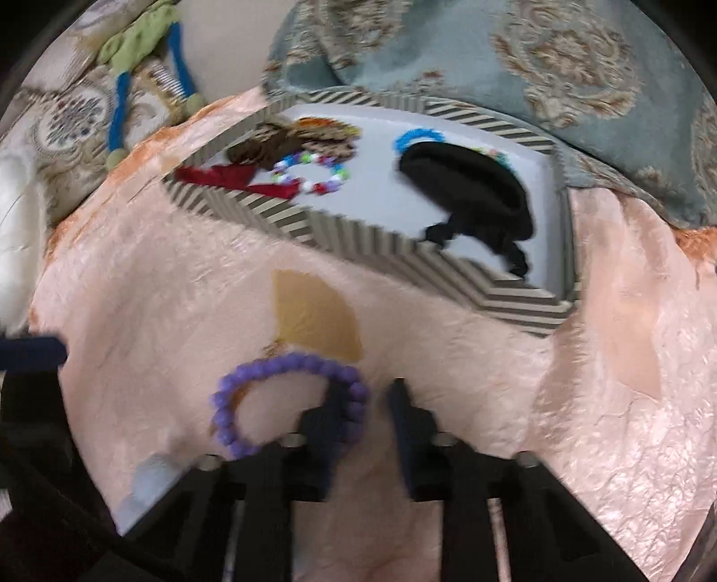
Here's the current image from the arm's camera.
distance from the pink quilt at [157, 277] to the striped tray at [358, 233] is roughly 16.1 cm
Depth-wise, the pink quilt at [157, 277] exceeds the striped tray at [358, 233] by 3.4 cm.
The camera is separated from the spot at [266, 273] by 16.6 cm.
In camera coordinates, the spot at [374, 263] has a depth of 15.4 cm.
In the real scene, the spot at [203, 417] and the spot at [268, 317] are separated by 6.6 cm, point to point.
The spot at [400, 185] is at a depth of 19.9 cm.
